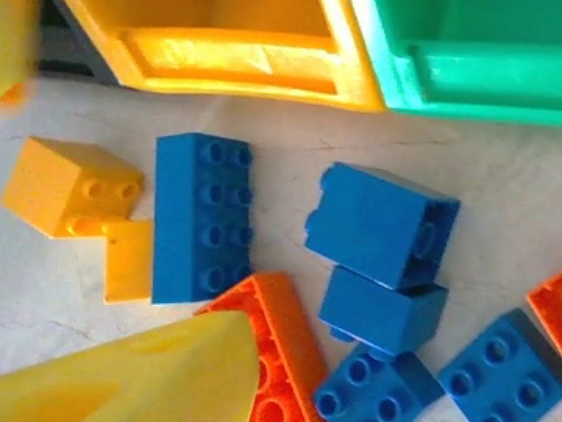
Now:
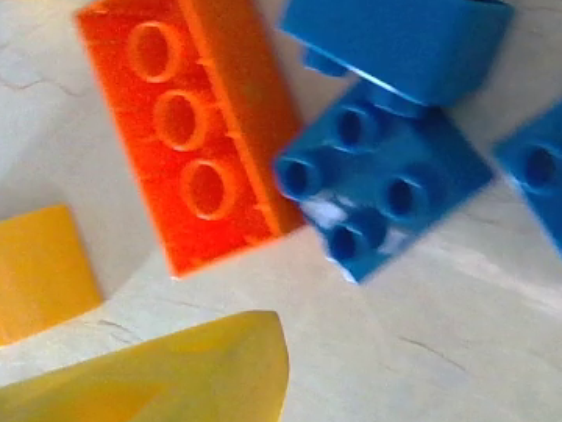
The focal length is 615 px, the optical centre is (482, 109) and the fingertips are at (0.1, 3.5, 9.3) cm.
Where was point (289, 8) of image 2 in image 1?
[322, 306]
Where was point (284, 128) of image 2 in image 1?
[319, 373]
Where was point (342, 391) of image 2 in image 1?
out of view
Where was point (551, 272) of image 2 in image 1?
out of view
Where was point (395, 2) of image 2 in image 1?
[378, 302]
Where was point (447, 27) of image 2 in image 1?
[405, 312]
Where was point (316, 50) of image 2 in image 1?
[336, 328]
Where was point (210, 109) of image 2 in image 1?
[274, 366]
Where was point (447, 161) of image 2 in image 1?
[412, 386]
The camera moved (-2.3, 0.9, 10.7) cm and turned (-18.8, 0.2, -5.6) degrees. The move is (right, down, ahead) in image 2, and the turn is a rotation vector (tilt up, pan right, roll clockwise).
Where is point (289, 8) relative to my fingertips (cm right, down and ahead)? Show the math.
Match in image 1: (322, 306)
Lens distortion: small
With the camera's turn undone = (322, 306) rotated by (18.8, -0.2, 5.6) degrees = (319, 83)
Shift in y = 83 - 8 = 75 px
Pixels from centre = 83 - 109 = -26 px
Depth = (focal length · move down - pixels from centre · move ahead) / shift = (615 · 0.9 - (-26) · 10.7) / 75 = (553.5 - (-278.2)) / 75 = 831.7 / 75 = 11.1 cm
Right of the camera = (x - centre x) · depth / focal length = (289 - 482) · 11.1 / 615 = -3.5 cm
Down from the camera = (y - centre y) · depth / focal length = (8 - 109) · 11.1 / 615 = -1.8 cm
Offset = (right, down, depth) - fingertips = (-3.5, -1.8, 11.1) - (0.1, 3.5, 9.3) = (-3.6, -5.3, 1.8) cm
Would closing now pinch that exact spot? no
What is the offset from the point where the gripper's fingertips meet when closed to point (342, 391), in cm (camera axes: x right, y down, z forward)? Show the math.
Match in image 1: out of view, so can't triangulate
Depth by eye ≈ 15.1 cm
Right of the camera = (x - centre x) · depth / focal length = (342 - 482) · 15.1 / 615 = -3.4 cm
Down from the camera = (y - centre y) · depth / focal length = (391 - 109) · 15.1 / 615 = 6.9 cm
Offset = (right, down, depth) - fingertips = (-3.4, 6.9, 15.1) - (0.1, 3.5, 9.3) = (-3.5, 3.4, 5.8) cm
Would closing now pinch that exact spot? no
